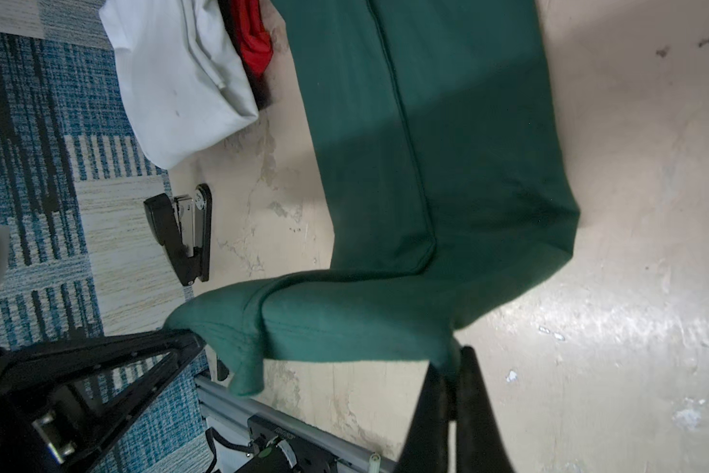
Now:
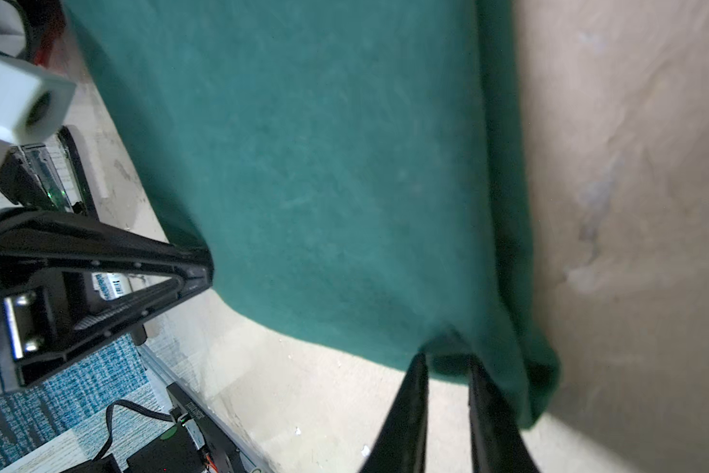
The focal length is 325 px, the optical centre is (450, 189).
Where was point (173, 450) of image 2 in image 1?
[268, 470]
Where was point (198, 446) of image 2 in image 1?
[291, 464]
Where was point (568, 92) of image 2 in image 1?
[654, 128]
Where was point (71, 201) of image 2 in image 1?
[192, 245]
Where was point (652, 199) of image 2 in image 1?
[690, 164]
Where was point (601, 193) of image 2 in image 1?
[670, 165]
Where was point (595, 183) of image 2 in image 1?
[667, 162]
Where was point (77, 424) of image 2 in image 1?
out of view
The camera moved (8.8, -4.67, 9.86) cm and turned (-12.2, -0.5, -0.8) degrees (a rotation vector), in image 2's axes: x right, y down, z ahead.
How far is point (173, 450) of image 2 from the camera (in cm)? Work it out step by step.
Same point in image 1: (268, 470)
Lens distortion: small, but non-square pixels can throw off triangulation
Depth ≈ 36.3 cm
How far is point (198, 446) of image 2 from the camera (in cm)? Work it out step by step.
Same point in image 1: (291, 464)
Lens distortion: small, but non-square pixels can throw off triangulation
Depth ≈ 37.0 cm
